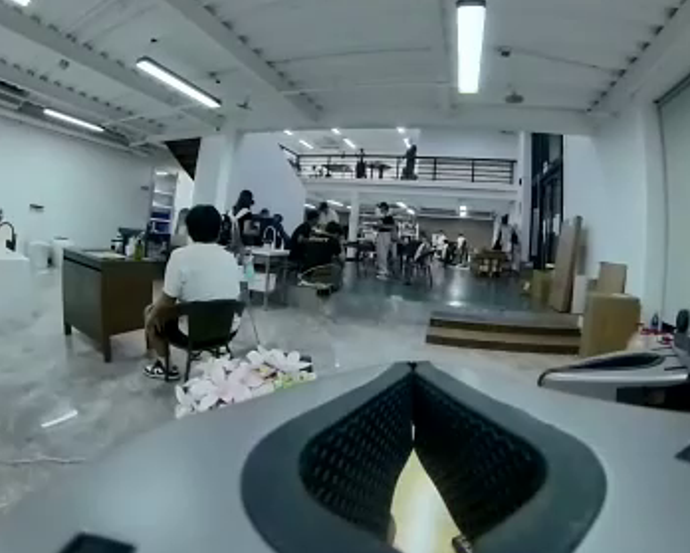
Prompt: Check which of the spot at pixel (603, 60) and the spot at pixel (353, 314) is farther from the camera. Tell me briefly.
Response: My answer is the spot at pixel (353, 314).

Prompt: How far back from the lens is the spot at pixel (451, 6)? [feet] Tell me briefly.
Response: About 5 ft.

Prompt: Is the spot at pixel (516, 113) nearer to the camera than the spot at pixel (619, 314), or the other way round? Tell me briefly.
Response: The spot at pixel (619, 314), by the look of it.

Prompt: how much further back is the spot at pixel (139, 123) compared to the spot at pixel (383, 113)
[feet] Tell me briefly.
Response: Close to 3 ft.

